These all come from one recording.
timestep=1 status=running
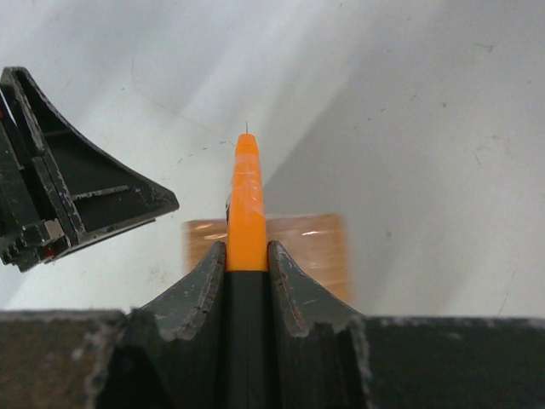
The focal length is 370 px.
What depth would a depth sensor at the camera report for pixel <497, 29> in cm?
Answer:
36.7
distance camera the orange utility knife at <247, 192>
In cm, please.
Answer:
15.6
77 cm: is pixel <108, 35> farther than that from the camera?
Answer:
No.
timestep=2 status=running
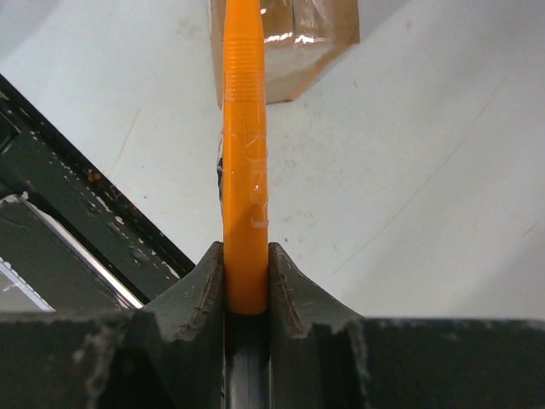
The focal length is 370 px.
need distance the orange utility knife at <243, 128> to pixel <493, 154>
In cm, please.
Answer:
35.9
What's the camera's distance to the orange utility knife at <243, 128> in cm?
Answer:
11.4
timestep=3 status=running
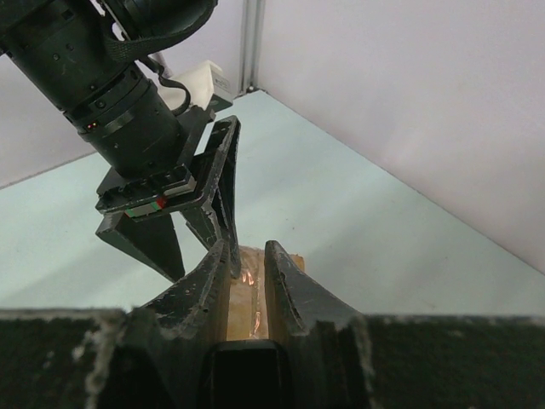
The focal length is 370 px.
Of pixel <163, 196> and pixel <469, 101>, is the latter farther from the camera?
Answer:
Yes.
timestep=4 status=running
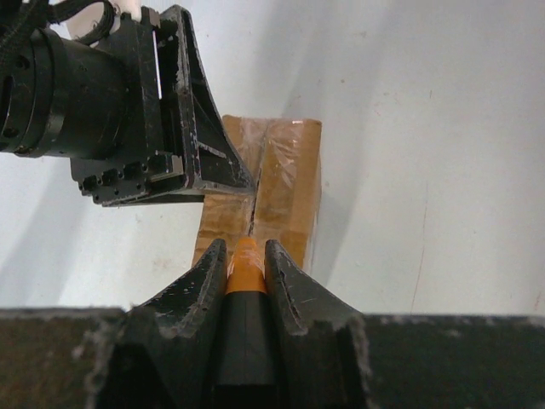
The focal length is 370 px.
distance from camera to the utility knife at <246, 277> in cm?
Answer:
11.6
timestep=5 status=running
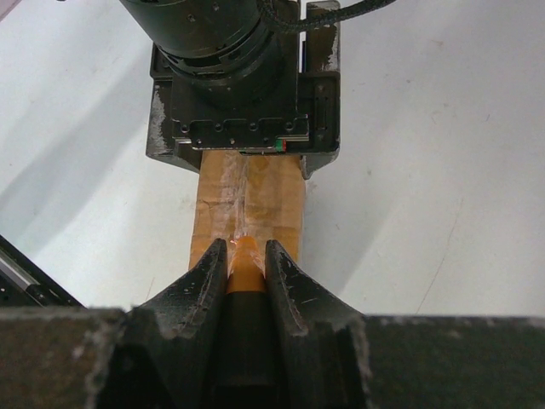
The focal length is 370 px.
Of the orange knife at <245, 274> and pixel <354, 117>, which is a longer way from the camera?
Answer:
pixel <354, 117>
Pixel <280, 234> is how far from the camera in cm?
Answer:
24.7
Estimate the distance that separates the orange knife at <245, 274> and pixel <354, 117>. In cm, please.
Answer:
38.8
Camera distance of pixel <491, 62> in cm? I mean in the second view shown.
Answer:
37.8
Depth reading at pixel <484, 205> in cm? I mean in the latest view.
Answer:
44.0
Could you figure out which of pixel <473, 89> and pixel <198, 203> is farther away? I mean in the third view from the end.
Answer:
pixel <473, 89>
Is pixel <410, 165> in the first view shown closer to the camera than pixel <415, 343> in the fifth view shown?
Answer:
No.
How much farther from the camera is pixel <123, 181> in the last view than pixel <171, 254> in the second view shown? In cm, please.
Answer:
6.6
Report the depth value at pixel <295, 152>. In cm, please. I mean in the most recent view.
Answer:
21.5
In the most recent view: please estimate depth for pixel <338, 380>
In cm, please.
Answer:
4.0
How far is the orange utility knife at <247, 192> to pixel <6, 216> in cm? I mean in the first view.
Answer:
12.5
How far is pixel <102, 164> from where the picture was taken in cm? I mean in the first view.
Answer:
21.4
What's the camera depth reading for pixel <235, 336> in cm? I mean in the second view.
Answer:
11.4
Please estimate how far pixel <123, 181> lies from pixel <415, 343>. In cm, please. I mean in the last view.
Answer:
45.5
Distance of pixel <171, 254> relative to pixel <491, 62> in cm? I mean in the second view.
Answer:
37.7
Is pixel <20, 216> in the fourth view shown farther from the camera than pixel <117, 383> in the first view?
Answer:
Yes.
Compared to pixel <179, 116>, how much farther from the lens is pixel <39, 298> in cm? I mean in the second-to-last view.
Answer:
25.0
